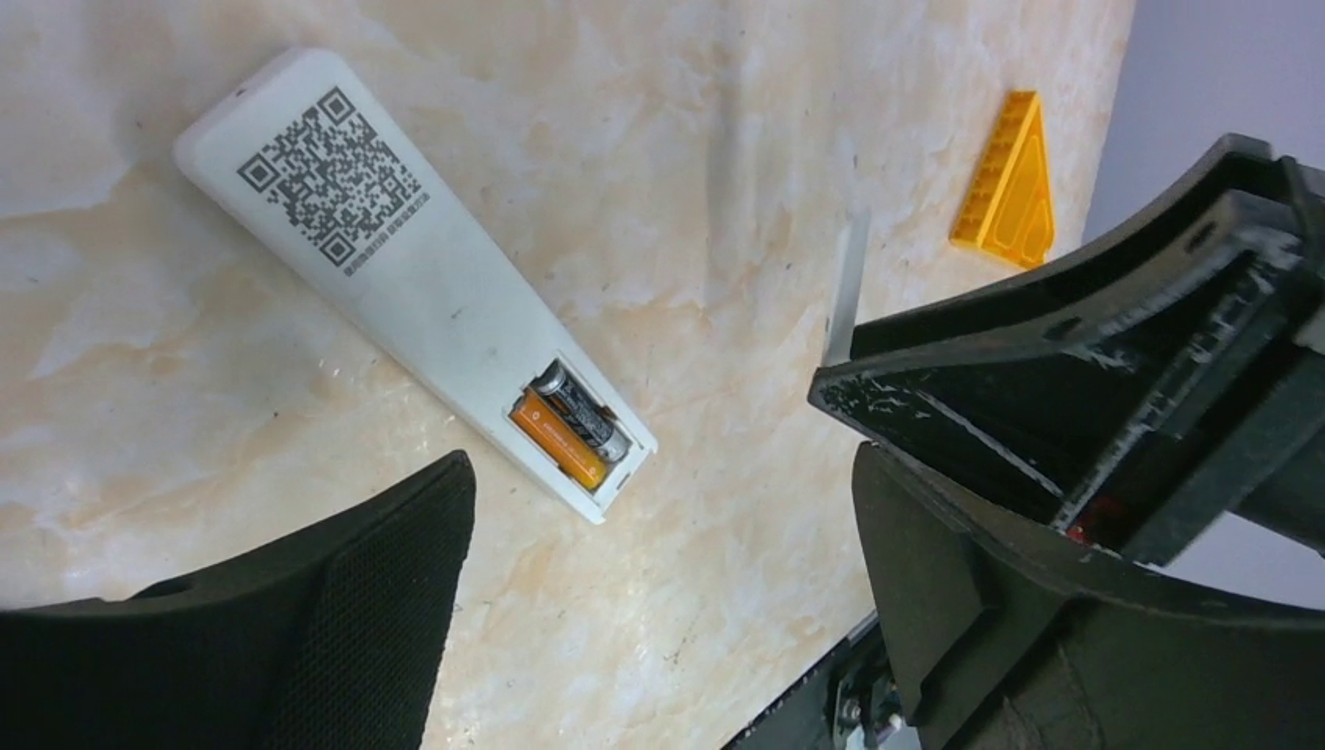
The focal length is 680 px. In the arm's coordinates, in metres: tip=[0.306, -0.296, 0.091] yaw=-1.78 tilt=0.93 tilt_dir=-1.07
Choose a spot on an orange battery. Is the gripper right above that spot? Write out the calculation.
Orange battery: pixel (536, 417)
Spot straight below the gripper: (531, 400)
Offset right in the picture ≈ 0.001 m
Offset up in the picture ≈ -0.006 m
Picture right, in the arm's axes = (cos(yaw), sin(yaw)) = (cos(-1.78), sin(-1.78)) = (-0.208, -0.978)
Picture up, in the arm's axes = (-sin(yaw), cos(yaw)) = (0.978, -0.208)
Move = offset right × picture right + offset up × picture up = 0.001 × (-0.208, -0.978) + (-0.006) × (0.978, -0.208) = (-0.006, 0.000) m
Target = tip + move = (0.306, -0.296) + (-0.006, 0.000) = (0.300, -0.296) m
Length of the move = √((-0.006)² + 0.000²) = 0.006 m
Lined up (within 0.02 m)? 0.006 < 0.02, so yes
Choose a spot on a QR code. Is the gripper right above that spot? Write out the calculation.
QR code: pixel (324, 172)
Spot straight below the gripper: (531, 400)
Offset right in the picture ≈ -0.047 m
Offset up in the picture ≈ 0.061 m
Picture right, in the arm's axes = (cos(yaw), sin(yaw)) = (cos(-1.78), sin(-1.78)) = (-0.208, -0.978)
Picture up, in the arm's axes = (-sin(yaw), cos(yaw)) = (0.978, -0.208)
Move = offset right × picture right + offset up × picture up = -0.047 × (-0.208, -0.978) + 0.061 × (0.978, -0.208) = (0.069, 0.033) m
Target = tip + move = (0.306, -0.296) + (0.069, 0.033) = (0.375, -0.263) m
Length of the move = √(0.069² + 0.033²) = 0.076 m
Lined up (within 0.02 m)? 0.076 ≥ 0.02, so no
